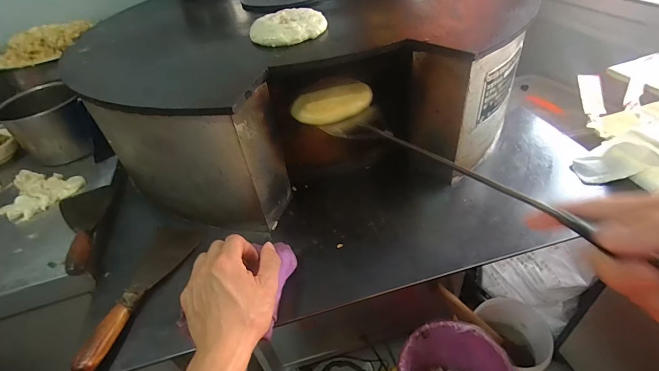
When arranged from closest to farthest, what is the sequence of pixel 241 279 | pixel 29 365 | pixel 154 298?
pixel 241 279
pixel 154 298
pixel 29 365

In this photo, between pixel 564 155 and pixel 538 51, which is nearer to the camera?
pixel 564 155

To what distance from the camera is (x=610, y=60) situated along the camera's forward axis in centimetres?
91.7

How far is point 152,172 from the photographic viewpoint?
19.07 inches

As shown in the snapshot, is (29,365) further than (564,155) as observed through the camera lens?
Yes

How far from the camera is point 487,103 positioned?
457mm

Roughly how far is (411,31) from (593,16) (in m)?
0.523

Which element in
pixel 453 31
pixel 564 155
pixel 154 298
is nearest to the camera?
pixel 154 298

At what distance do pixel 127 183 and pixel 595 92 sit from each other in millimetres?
802

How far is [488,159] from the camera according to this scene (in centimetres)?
55.4

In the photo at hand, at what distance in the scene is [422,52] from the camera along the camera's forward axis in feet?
1.378

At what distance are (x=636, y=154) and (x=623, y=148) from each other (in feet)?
0.053

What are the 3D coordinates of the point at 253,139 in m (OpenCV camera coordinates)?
(-0.090, -0.055, 0.407)

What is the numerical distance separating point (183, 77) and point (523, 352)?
3.793ft

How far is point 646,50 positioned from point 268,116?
36.31 inches

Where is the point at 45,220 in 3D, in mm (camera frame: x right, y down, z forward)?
(-440, 54, 532)

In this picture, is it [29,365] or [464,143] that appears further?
[29,365]

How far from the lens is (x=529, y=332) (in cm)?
99.2

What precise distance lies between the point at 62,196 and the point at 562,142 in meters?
0.819

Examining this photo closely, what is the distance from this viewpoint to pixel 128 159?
0.513 m

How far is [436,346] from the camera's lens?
0.932 m

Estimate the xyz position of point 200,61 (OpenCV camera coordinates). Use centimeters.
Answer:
(-26.7, -25.5, 70.9)

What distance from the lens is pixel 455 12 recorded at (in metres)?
0.787
